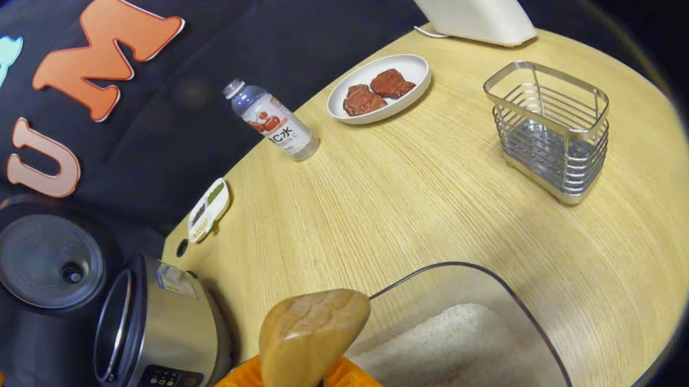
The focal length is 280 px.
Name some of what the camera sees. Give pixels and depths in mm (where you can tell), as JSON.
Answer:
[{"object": "cooker", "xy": [158, 333], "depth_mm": 192}, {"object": "wooden spoon", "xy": [312, 333], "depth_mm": 77}, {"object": "wire chopstick holder", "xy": [548, 129]}]

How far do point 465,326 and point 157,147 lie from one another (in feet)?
2.556

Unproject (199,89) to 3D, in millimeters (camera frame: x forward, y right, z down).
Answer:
(552, -333, -303)

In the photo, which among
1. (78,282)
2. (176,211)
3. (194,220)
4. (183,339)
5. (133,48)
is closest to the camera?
(183,339)

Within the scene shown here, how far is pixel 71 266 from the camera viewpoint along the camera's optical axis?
0.257 metres

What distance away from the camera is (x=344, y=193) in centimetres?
37.8

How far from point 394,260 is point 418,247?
2.9 centimetres

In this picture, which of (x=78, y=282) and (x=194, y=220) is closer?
(x=78, y=282)

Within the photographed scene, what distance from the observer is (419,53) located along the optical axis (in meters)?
0.493

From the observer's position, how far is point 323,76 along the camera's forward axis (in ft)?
2.114

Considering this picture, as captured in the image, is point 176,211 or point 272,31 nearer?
point 272,31

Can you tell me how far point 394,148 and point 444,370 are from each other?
12.03 inches

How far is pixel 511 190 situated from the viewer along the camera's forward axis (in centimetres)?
23.8

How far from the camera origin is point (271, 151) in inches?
23.55

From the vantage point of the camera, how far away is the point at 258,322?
31.3 cm

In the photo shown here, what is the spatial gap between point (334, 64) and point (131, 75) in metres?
0.505

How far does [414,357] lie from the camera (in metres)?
0.180

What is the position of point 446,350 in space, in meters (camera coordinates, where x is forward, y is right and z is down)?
(0.171, 0.088, 0.133)
